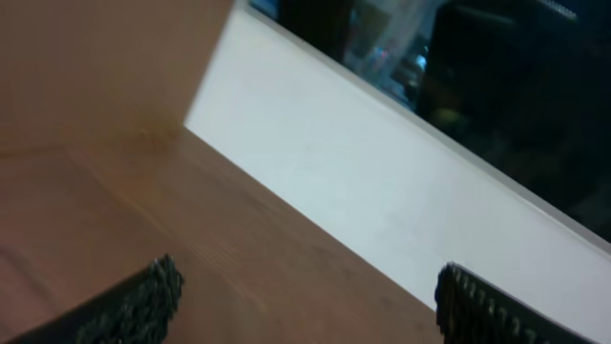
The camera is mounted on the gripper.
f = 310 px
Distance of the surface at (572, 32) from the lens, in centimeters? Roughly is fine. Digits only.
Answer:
63
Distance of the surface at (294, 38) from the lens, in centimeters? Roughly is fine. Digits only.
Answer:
76
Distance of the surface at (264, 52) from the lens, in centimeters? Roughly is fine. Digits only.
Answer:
77
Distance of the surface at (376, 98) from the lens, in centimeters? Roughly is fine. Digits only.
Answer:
73
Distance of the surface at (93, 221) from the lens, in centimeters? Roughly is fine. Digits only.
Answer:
50
